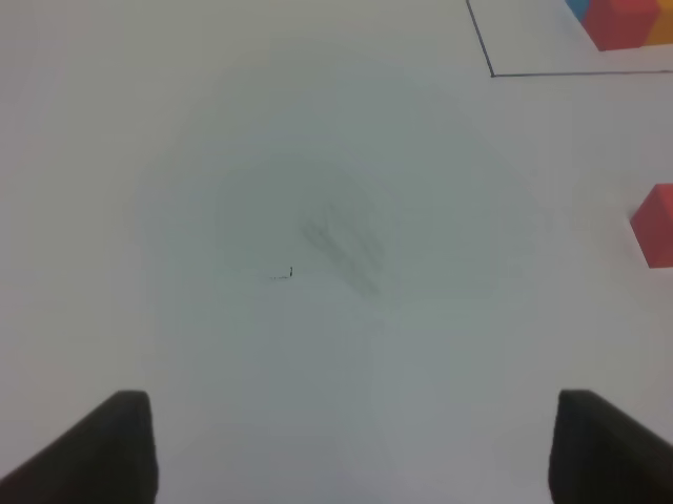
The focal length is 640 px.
How far apart, point to point, are the point at (663, 357) and the point at (459, 34), in centimeters? -> 30.6 cm
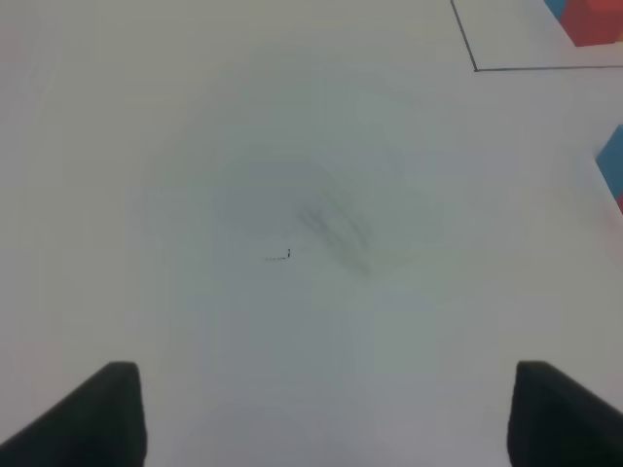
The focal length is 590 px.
How far apart, point to point, are the point at (176, 376) and the point at (366, 162), in centimeters? -> 20.8 cm
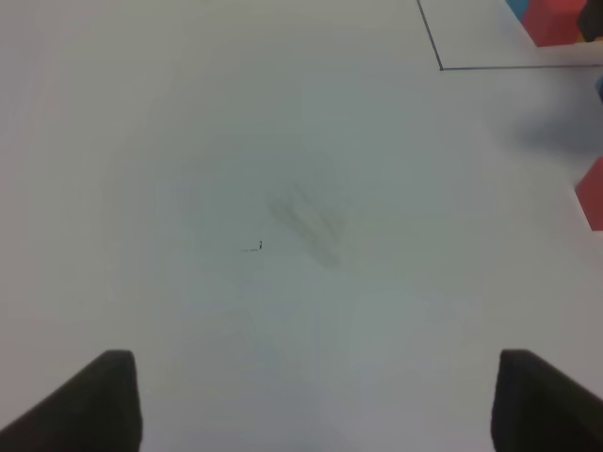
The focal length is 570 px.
How far apart, point to point, are the point at (144, 51) and the point at (362, 122), in centimeters? -> 20.5 cm
